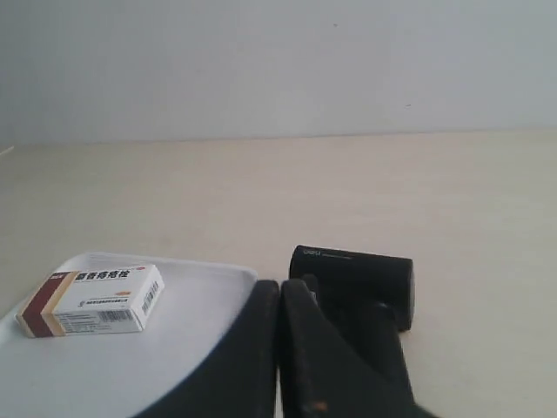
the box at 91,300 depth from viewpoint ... 40.3cm
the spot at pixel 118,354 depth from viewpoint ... 38.5cm
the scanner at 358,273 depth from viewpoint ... 31.8cm
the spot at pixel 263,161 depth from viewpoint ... 64.4cm
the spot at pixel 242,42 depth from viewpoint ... 60.7cm
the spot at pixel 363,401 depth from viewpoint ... 6.4cm
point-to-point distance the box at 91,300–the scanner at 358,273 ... 25.1cm
